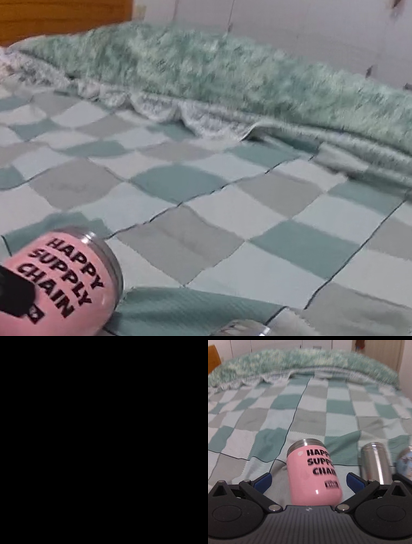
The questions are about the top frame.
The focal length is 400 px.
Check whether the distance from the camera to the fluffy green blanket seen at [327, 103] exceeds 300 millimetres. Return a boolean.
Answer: True
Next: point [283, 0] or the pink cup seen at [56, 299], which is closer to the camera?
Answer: The pink cup seen at [56, 299] sits closer.
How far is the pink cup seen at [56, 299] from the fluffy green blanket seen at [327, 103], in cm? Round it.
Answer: The distance is about 69 centimetres.
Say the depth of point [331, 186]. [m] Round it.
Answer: Roughly 0.61 metres from the viewpoint.
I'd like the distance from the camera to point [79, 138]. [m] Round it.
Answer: The camera is 0.72 metres from point [79, 138].
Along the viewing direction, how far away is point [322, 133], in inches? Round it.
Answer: Point [322, 133] sits about 29 inches away.
